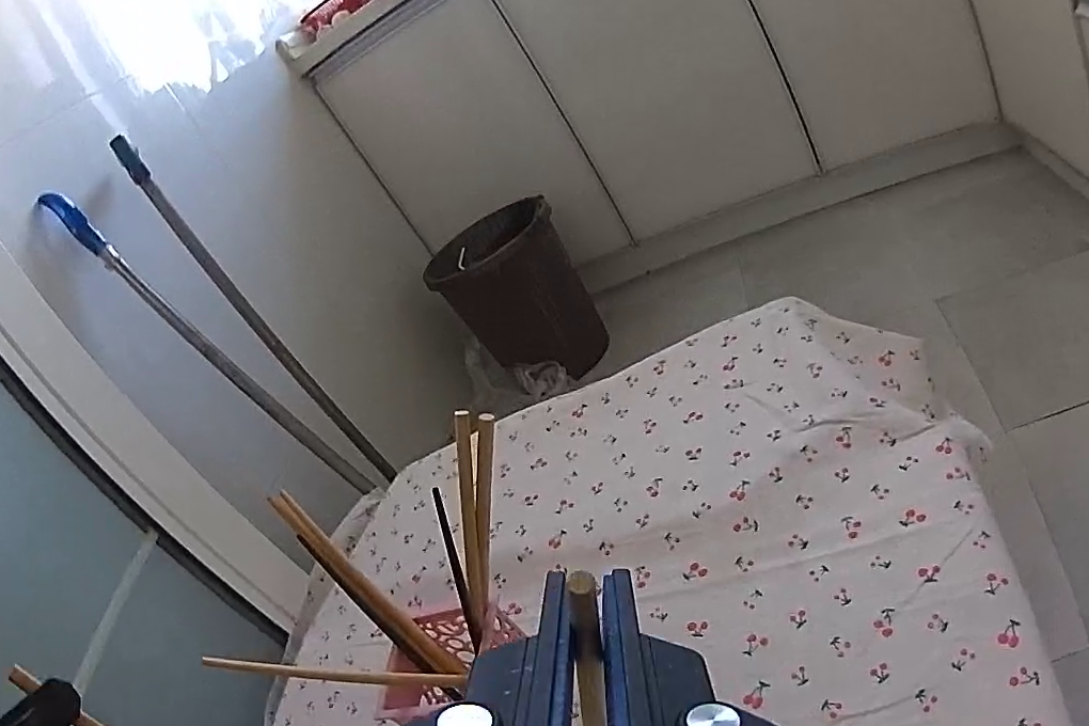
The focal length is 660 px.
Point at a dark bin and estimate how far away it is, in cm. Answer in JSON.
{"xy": [507, 279], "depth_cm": 106.1}
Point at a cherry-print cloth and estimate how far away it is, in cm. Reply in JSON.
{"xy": [780, 472], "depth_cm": 45.7}
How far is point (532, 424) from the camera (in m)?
0.666
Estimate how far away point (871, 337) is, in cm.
55.0
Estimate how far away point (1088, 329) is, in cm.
69.2
